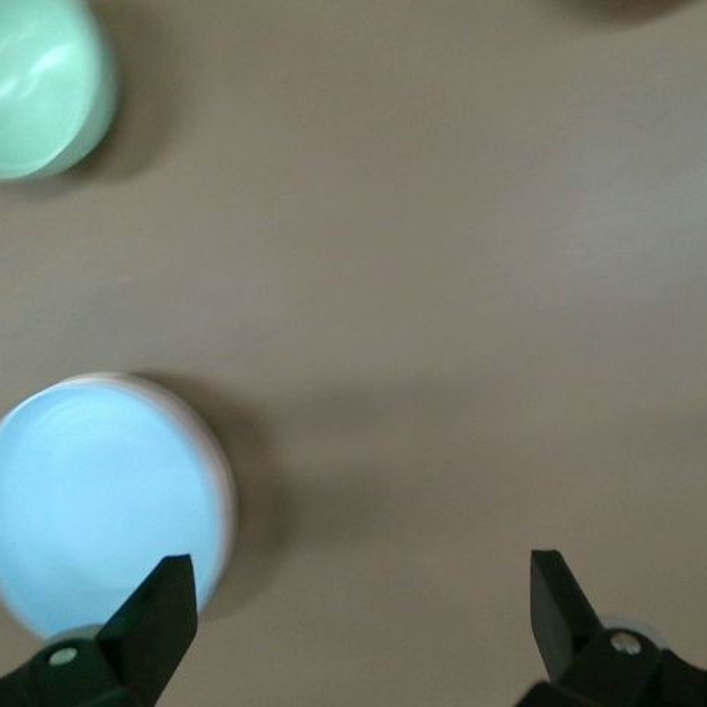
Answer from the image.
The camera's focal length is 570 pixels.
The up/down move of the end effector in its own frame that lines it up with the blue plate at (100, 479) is 62 millimetres down.
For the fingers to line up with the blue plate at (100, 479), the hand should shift 210 millimetres left.
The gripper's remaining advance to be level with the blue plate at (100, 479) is 254 millimetres.
